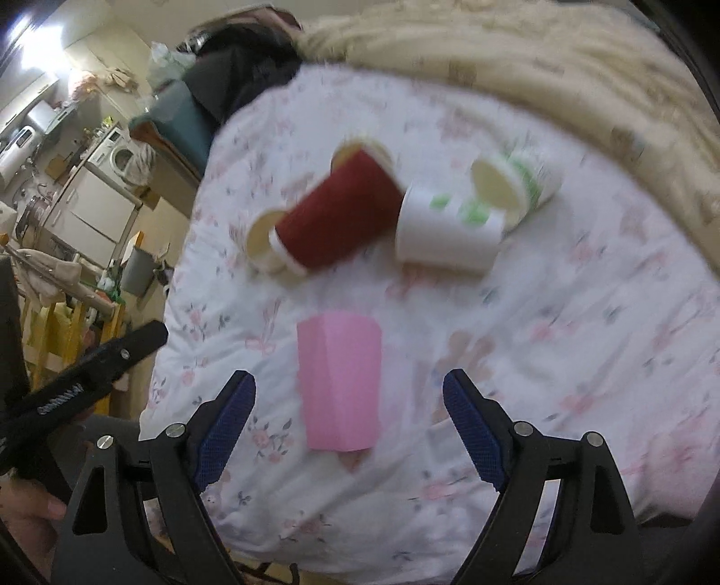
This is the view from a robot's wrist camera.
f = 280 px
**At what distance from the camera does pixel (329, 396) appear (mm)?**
about 176 millimeters

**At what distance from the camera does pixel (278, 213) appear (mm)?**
about 272 millimeters

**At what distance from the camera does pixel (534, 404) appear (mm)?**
about 163 millimeters

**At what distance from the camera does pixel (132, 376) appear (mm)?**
about 1118 millimeters

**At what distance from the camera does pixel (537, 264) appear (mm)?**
about 209 millimeters

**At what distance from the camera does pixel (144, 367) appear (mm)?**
about 1095 millimeters

